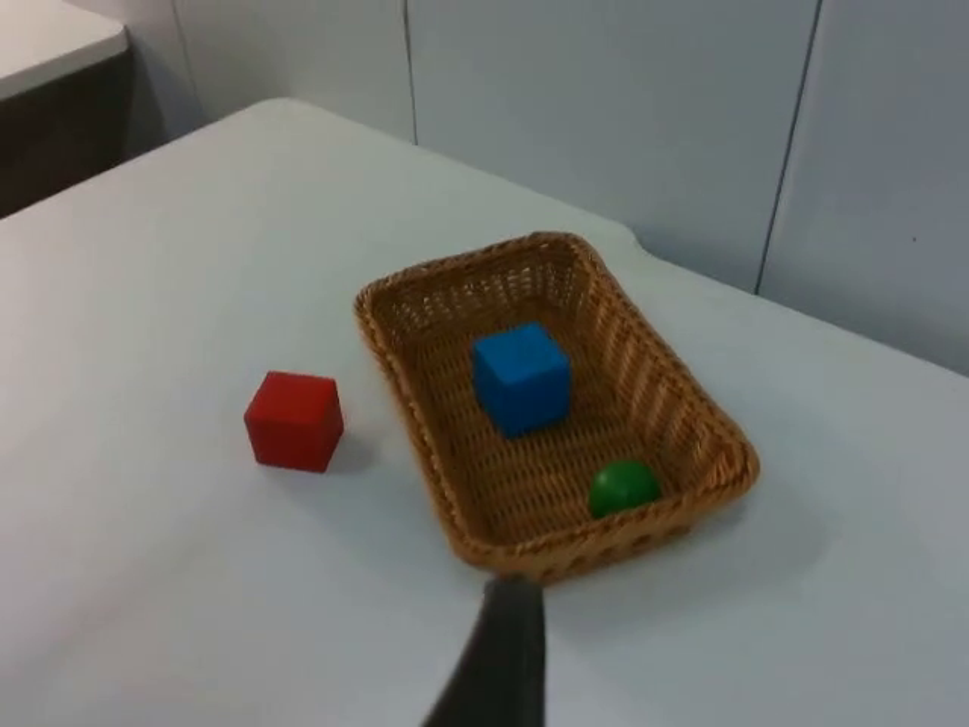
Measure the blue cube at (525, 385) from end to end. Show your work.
Physical span ≈ 7.1 cm
Opposite edges: (508, 330), (538, 428)
Apparent span = √((538 - 508)² + (428 - 330)²) = 102 px
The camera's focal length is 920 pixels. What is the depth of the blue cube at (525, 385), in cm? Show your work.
Distance from the camera = focal length · physical span / apparent span = 920 · 7.1 / 102 = 64.0 cm
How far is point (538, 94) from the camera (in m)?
0.847
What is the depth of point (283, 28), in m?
1.025
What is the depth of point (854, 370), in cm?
70.3
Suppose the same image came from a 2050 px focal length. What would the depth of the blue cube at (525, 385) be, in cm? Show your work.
Distance from the camera = focal length · physical span / apparent span = 2050 · 7.1 / 102 = 142.7 cm
